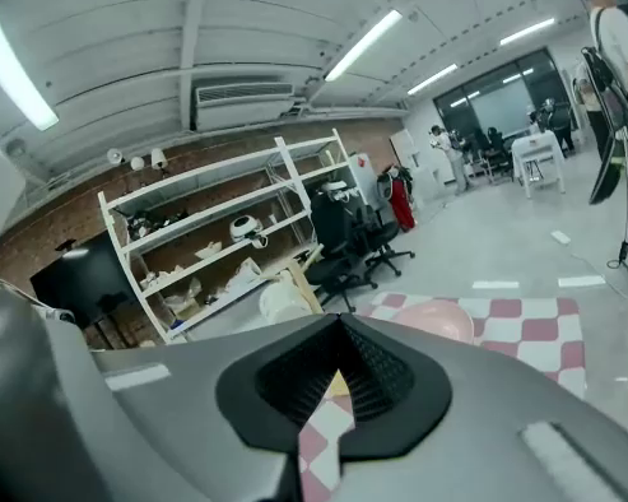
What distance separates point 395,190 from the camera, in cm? roughly 268.6 cm
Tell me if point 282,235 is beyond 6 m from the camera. no
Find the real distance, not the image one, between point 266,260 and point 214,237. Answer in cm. roughly 75.1 cm
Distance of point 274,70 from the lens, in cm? roughly 184.4 cm
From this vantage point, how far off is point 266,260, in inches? roughly 106.0 in
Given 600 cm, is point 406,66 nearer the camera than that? yes
